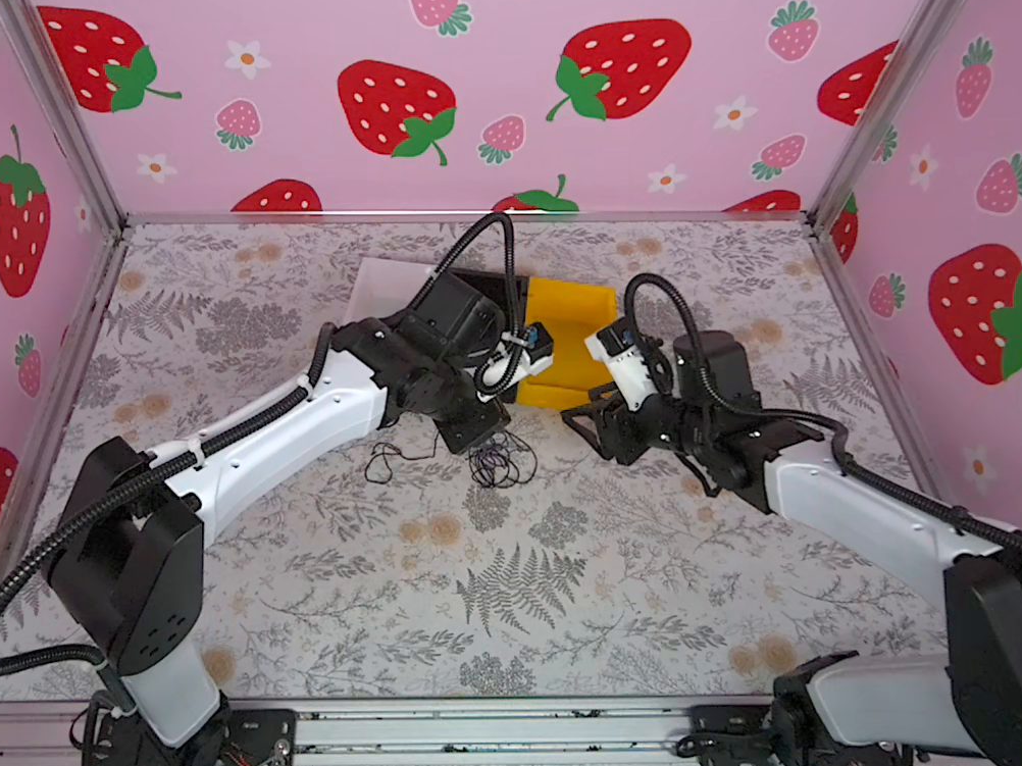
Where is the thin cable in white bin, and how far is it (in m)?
(377, 469), 0.953 m
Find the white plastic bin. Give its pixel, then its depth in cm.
(386, 283), 108.4 cm
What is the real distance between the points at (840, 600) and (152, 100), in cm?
110.5
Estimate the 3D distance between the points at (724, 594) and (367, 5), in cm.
85.0
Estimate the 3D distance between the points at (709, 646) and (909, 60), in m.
0.812
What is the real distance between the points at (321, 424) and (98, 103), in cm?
78.7
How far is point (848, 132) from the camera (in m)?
1.148
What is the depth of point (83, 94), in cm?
108.7
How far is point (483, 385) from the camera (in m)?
0.724
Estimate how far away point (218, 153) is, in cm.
117.2
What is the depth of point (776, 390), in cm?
103.0
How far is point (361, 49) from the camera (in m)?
1.045
